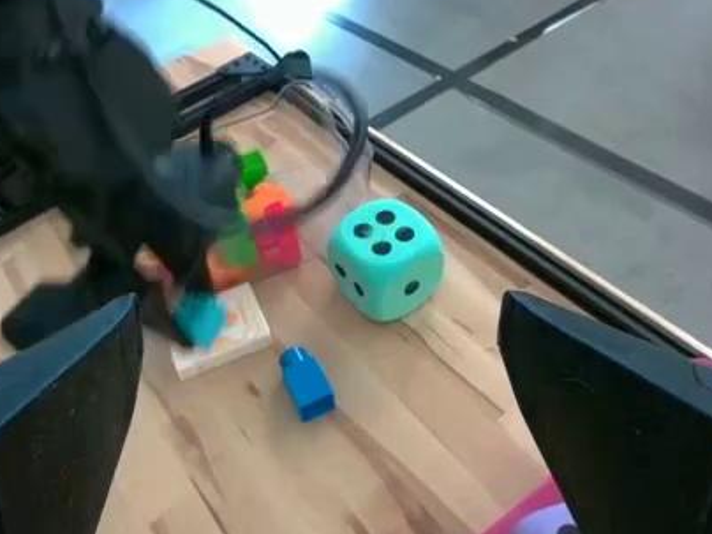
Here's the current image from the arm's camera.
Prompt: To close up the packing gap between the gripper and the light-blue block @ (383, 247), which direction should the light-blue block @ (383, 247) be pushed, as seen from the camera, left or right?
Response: left

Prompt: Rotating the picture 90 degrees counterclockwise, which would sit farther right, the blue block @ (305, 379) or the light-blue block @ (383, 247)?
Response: the blue block

